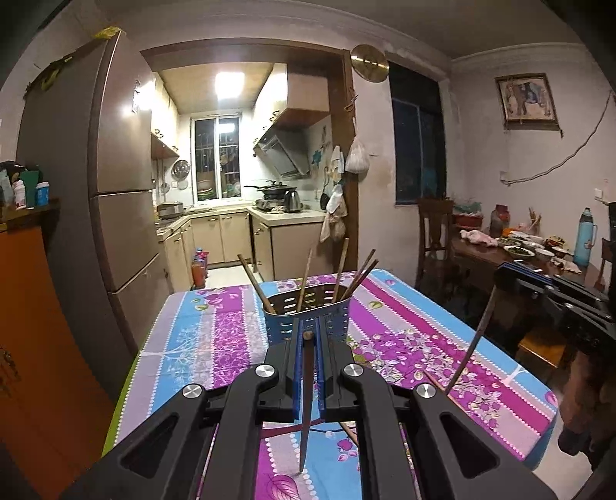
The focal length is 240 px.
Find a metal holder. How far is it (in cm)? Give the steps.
Position in the image: (337, 329)
Endpoints: (264, 316), (348, 311)
Apparent size = √((348 - 264)² + (316 - 311)²) = 84 px
True size ≈ 13.3 cm
Distance = focal length × true size / apparent size = 240 × 13.3 / 84 = 38.0 cm
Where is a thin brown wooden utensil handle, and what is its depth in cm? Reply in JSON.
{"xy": [302, 290], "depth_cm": 40.4}
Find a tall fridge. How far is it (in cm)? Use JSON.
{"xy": [107, 249], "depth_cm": 60.3}
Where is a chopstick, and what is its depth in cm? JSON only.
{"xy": [268, 306], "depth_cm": 35.4}
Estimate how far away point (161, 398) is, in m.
0.306
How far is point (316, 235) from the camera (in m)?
1.877
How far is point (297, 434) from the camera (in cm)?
27.3
